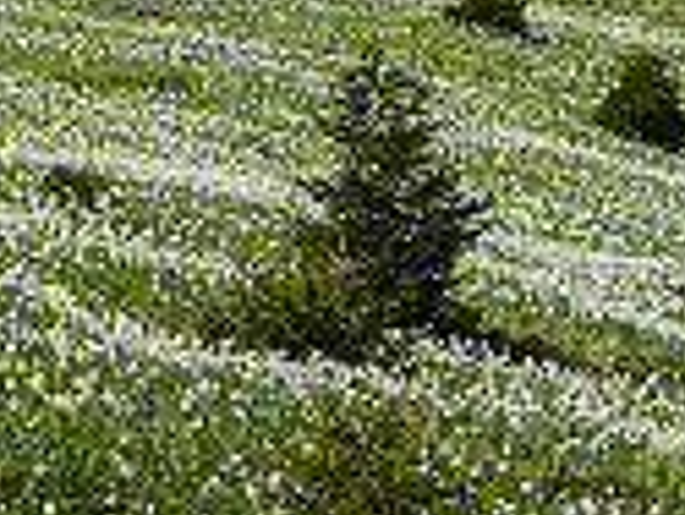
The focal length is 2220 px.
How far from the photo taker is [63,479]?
1151 centimetres

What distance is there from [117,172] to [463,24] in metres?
22.9

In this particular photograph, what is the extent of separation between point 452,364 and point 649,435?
1978 millimetres

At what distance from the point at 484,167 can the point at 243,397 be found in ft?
55.5

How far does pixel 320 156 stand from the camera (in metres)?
29.7

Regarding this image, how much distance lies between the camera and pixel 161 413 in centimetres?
1296

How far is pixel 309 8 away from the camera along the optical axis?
45736mm

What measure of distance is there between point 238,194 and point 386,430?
49.9 feet

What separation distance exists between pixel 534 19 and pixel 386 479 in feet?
135

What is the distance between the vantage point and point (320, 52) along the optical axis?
40321 mm

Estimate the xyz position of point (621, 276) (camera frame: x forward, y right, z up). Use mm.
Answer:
(23482, 2948, -195)

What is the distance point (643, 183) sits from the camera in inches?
1251

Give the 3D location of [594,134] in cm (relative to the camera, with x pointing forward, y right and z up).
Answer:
(3650, 414, 204)

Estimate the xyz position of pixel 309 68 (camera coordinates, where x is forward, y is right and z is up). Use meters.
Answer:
(37.77, -0.57, 3.24)

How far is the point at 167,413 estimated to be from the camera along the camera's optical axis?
42.6 feet

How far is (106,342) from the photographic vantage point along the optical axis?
578 inches

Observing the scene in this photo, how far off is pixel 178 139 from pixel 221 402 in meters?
15.1

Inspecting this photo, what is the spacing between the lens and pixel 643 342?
754 inches
